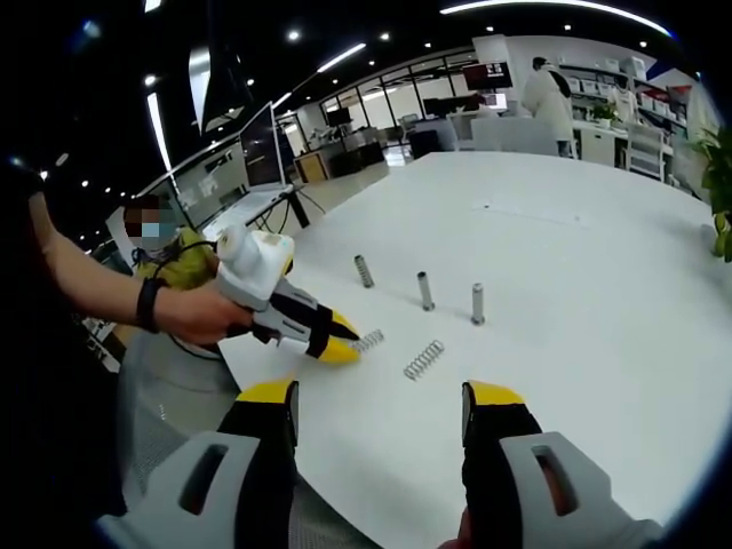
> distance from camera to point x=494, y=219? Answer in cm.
45.5 cm.
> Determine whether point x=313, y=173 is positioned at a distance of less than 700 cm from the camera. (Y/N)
Y
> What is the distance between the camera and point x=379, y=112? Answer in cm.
Maybe 493.5 cm.
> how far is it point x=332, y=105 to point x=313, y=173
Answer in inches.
Roughly 85.0 in.
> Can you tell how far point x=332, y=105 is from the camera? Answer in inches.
Approximately 195.6 in.
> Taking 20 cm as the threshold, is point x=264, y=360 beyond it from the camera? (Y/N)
Y
